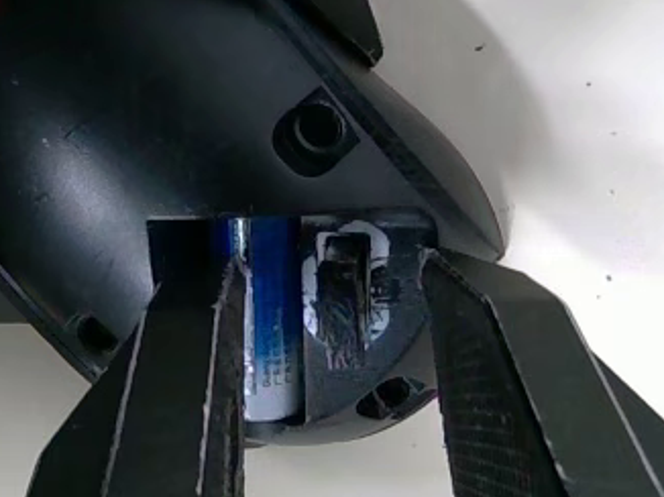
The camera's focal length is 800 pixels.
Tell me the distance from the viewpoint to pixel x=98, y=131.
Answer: 100 mm
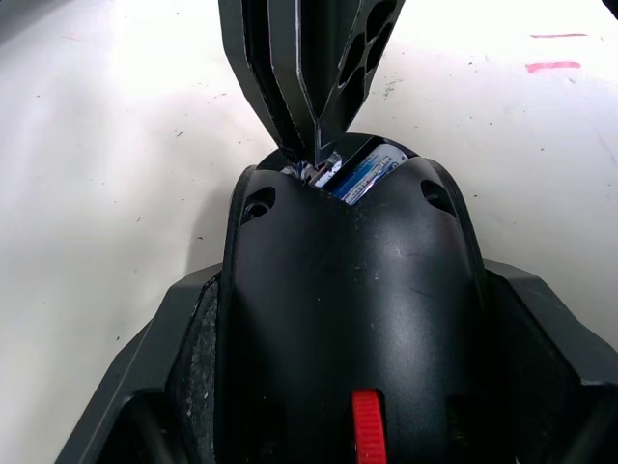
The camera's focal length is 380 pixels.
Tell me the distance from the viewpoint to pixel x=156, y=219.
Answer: 126 mm
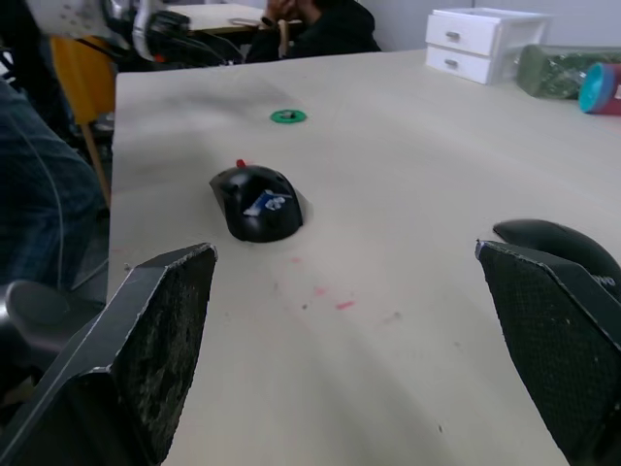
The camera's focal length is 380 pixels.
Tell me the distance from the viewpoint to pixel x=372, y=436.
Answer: 164 mm
